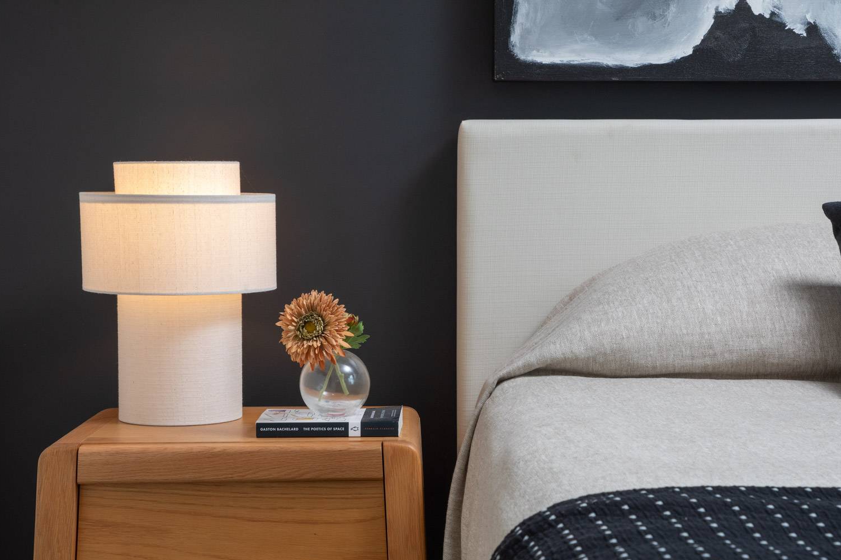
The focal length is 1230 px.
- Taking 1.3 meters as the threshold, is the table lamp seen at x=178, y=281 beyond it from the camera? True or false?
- True
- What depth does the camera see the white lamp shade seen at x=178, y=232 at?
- 1.66 meters
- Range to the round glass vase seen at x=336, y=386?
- 1.75 meters
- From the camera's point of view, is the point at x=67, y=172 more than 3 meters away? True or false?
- False
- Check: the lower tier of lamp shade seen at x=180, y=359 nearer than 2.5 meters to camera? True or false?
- True
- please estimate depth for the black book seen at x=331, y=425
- 1.68 meters
